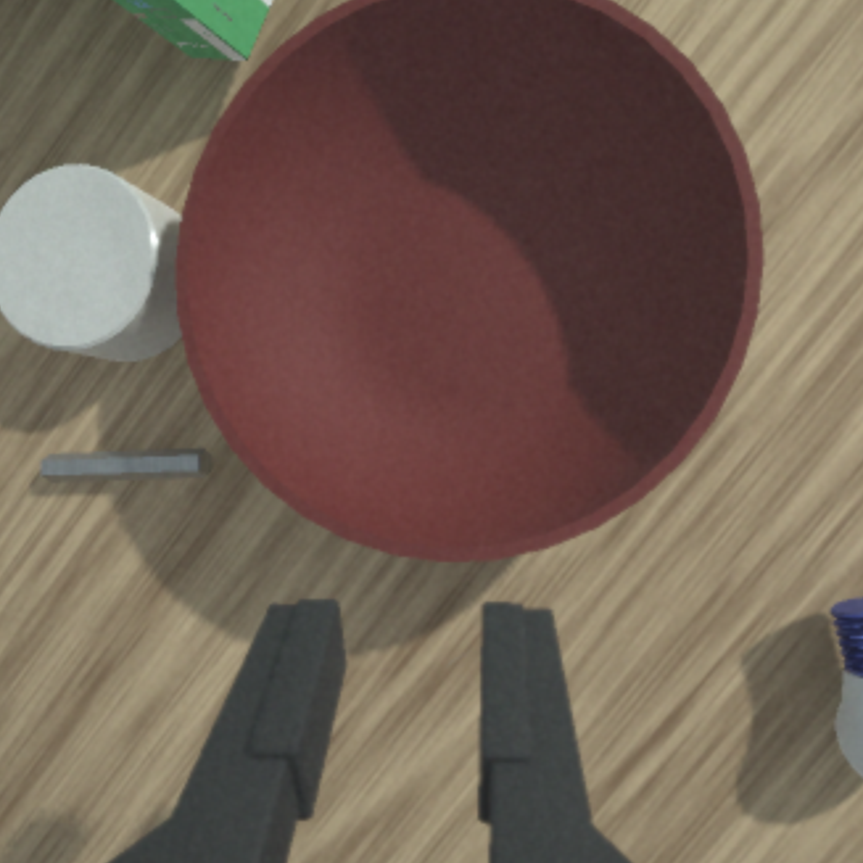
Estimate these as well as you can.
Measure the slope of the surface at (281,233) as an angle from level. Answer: Approximately 46°
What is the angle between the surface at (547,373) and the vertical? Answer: Approximately 90°
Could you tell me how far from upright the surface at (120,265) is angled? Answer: Approximately 90°
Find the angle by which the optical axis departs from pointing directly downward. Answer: Approximately 13°
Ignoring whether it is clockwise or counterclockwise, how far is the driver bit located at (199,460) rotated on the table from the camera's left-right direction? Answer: Approximately 2°
